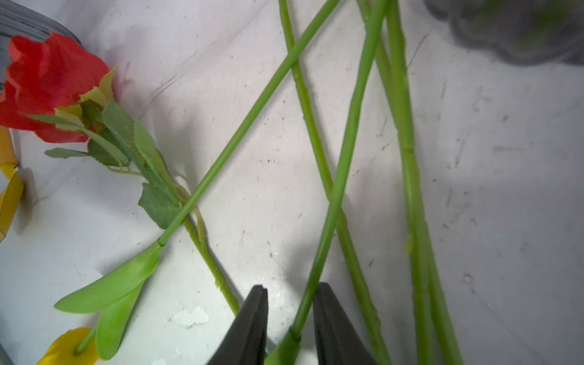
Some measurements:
Measure the straight-line distance from the surface at (137, 69) to the surface at (491, 103).
(1) 784 mm
(2) 428 mm
(3) 128 mm
(4) 234 mm
-> 4
Please tell me whether the surface at (348, 81) or the surface at (137, 69) is farther from the camera.
(1) the surface at (348, 81)
(2) the surface at (137, 69)
-> 2
Need the closer of the surface at (491, 103) and the surface at (275, 176) to the camera.
(1) the surface at (275, 176)
(2) the surface at (491, 103)
-> 2
From the camera, how far is the surface at (445, 22)?
(1) 155 mm
(2) 84 mm
-> 2
Between the surface at (347, 12) and the surface at (388, 182), how far is it?
(1) 58 mm
(2) 81 mm
-> 2
Depth reading at the surface at (347, 12)?
(1) 102 mm
(2) 217 mm
-> 1
Can you tell how far the surface at (388, 182) is from the camera?
(1) 91 mm
(2) 200 mm
-> 1
